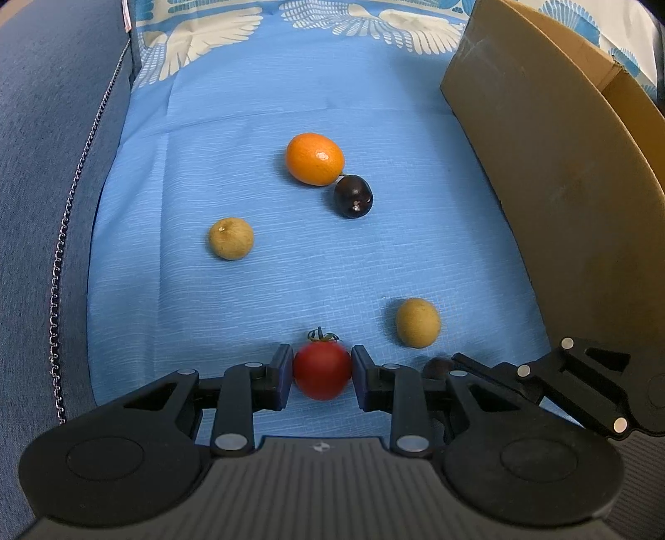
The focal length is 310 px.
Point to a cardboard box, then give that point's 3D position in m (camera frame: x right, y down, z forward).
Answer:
[540, 186], at (0.157, -0.066, 0.176)

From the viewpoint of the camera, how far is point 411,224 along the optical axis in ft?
0.69

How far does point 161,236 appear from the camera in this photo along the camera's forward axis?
0.626 ft

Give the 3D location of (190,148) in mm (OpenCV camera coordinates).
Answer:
(-106, -104, 217)

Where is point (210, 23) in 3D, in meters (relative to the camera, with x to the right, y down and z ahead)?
(-0.152, -0.342, 0.288)

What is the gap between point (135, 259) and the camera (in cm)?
18.3

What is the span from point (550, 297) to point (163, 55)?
0.48m

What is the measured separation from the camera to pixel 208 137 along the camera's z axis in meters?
0.22

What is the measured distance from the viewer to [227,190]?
0.676ft

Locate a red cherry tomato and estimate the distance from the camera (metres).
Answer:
(322,372), 0.137 metres

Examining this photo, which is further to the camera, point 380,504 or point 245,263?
point 245,263

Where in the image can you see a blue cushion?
(46,186)

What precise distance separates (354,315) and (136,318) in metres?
0.14

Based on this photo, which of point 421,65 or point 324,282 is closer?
point 324,282

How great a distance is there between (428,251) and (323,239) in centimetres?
7.2

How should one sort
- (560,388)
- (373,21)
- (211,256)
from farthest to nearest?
(373,21) → (211,256) → (560,388)

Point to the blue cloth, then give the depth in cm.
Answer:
(291, 269), 19.0 cm

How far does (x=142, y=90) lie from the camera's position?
25.3cm

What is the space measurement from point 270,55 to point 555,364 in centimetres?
36.0

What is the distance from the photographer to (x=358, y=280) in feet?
0.63

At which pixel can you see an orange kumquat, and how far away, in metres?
(315,158), 0.191 metres

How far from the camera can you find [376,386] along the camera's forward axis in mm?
102
